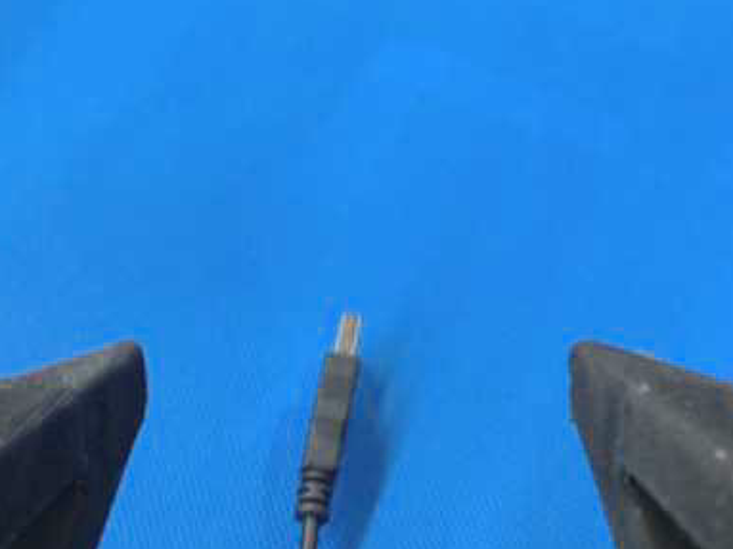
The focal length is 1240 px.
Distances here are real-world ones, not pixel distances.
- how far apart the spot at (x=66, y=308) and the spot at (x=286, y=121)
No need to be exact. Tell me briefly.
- Around 76 millimeters.
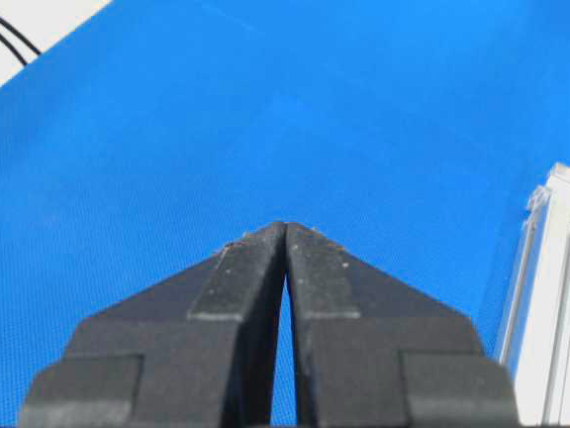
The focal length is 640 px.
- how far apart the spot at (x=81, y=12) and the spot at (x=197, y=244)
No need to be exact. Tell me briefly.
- Around 175 millimeters.
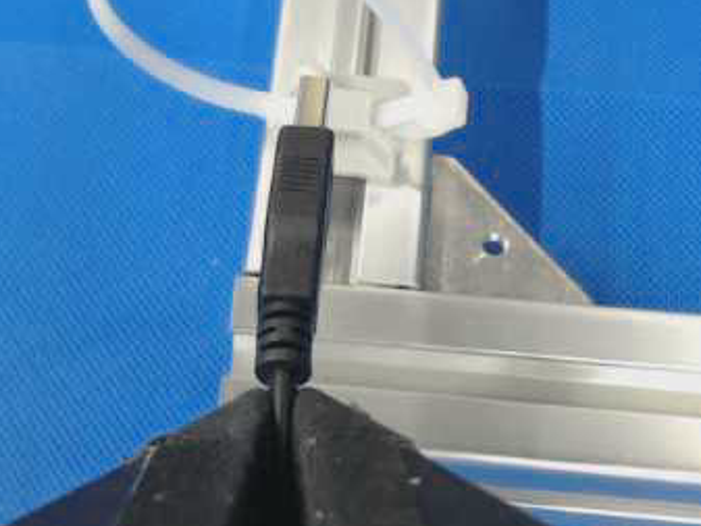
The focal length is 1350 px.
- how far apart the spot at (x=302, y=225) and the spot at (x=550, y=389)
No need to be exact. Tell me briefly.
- Around 76 millimeters.
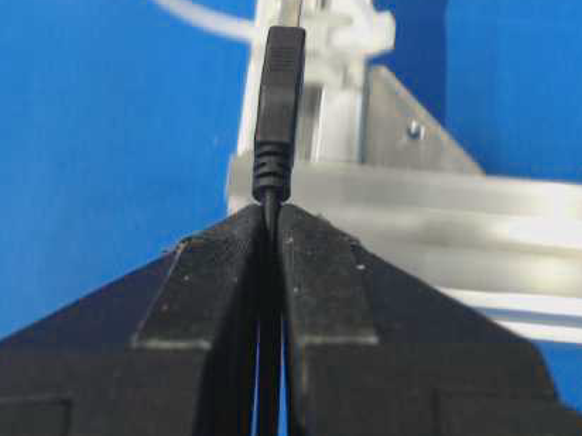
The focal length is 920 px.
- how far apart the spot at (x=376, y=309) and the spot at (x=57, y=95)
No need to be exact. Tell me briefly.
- Around 182 millimeters.
